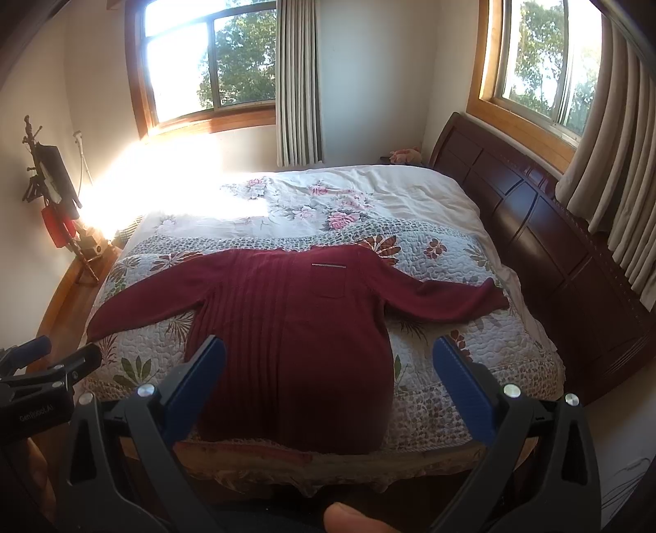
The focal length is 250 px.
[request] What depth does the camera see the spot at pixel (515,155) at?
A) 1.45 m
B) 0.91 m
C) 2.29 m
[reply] B) 0.91 m
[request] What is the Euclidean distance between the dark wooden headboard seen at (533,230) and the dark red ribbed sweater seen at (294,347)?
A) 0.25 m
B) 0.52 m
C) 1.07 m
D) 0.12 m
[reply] C) 1.07 m
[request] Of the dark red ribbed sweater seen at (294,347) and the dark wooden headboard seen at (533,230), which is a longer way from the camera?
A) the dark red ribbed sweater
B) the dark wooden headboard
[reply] B) the dark wooden headboard
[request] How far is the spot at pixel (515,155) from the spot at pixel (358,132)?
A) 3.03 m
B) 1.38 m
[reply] B) 1.38 m
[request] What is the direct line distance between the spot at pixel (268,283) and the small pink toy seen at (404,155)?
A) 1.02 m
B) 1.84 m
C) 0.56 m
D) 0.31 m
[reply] B) 1.84 m
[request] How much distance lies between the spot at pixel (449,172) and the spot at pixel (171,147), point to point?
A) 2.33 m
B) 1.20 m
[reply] A) 2.33 m
